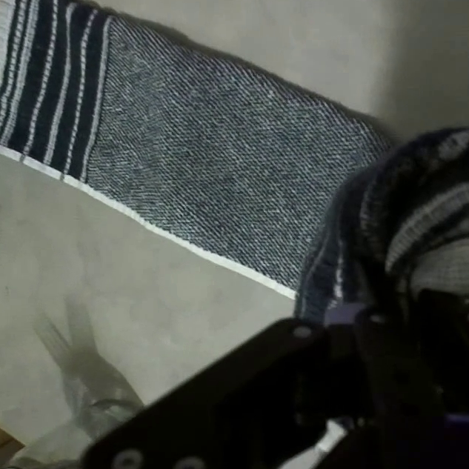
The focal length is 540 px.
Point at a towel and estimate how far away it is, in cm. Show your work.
Location: (214, 152)
Opposite edges: (128, 214), (203, 53)
Span in the image = sqrt((203 - 128)^2 + (214 - 53)^2) = 178 px
Physical span ≈ 15.0 cm
Depth = focal length * physical span / span in the image = 540 * 15.0 / 178 = 45.5 cm
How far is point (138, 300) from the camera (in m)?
0.50
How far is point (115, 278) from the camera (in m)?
0.51
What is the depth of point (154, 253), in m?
0.49
